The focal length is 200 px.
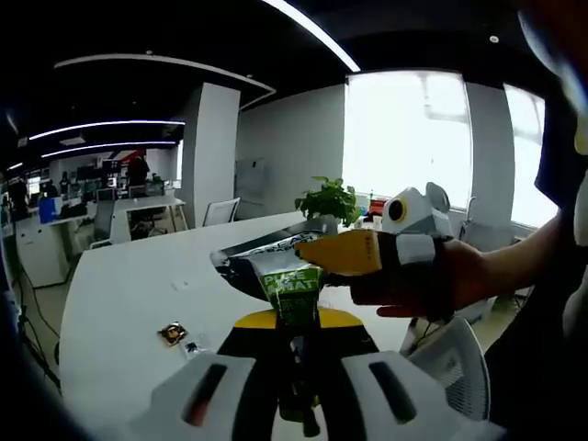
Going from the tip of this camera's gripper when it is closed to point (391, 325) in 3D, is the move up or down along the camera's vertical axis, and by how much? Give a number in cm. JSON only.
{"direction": "down", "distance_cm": 21.7}

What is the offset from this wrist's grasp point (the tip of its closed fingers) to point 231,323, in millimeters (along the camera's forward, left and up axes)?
(269, 153, -197)

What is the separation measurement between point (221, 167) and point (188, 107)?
4.417 ft

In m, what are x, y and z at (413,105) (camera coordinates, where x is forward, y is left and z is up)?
(1.846, -1.511, 1.480)

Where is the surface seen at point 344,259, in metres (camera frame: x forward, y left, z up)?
(0.112, -0.028, -0.024)

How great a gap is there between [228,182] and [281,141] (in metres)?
1.17

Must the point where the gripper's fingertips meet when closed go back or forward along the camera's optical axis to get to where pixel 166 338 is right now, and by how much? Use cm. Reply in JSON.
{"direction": "forward", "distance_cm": 16.9}

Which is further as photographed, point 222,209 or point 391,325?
point 222,209

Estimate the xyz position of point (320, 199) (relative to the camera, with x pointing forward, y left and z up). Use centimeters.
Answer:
(108.3, -12.9, 11.0)

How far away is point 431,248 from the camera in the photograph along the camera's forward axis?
11.7 centimetres

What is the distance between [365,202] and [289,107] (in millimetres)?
2096

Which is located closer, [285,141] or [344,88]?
[344,88]

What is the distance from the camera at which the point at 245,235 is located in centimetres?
103.9

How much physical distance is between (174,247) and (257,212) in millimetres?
2972

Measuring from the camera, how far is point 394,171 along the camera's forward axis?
2.21 meters

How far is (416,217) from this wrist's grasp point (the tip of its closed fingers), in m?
0.14

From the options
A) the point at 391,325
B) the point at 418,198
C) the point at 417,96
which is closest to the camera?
the point at 418,198

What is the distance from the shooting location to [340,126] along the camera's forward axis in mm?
2524

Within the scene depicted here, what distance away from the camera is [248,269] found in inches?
4.69

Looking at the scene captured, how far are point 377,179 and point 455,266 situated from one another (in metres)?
2.50

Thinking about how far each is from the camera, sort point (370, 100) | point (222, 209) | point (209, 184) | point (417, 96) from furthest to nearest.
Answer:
point (209, 184)
point (370, 100)
point (417, 96)
point (222, 209)

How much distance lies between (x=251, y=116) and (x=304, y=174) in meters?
1.95

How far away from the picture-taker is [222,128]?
2.69m

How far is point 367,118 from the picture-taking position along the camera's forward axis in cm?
230.9

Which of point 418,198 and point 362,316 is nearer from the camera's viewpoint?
point 418,198

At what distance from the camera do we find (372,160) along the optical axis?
2.38m

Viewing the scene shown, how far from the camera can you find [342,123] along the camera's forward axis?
250.0 cm
